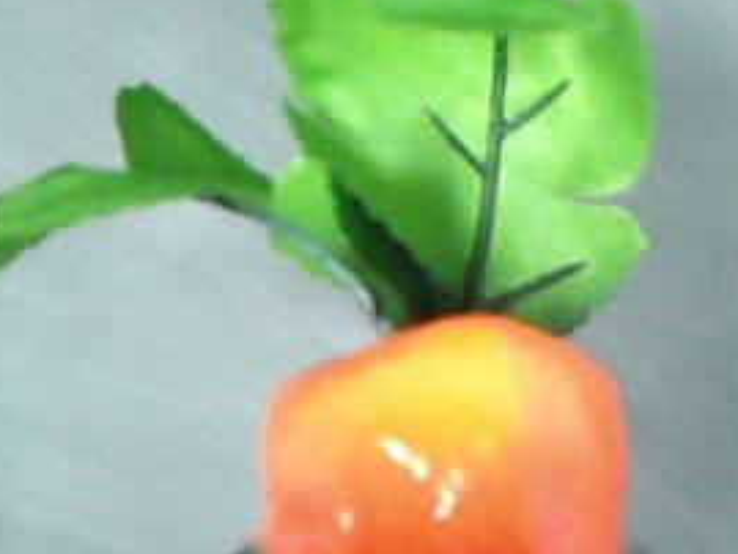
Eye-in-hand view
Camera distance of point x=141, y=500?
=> 202mm
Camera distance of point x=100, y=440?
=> 207mm
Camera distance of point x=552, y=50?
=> 129mm
